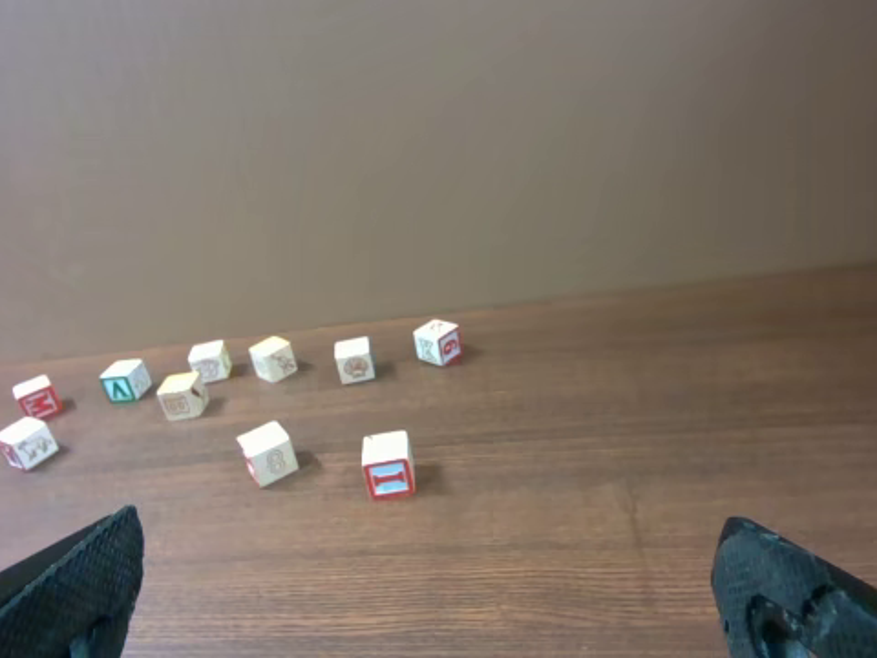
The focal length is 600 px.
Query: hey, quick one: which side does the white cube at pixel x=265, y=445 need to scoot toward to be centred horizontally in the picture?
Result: right
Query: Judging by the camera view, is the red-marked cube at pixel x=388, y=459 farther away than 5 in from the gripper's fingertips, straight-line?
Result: yep
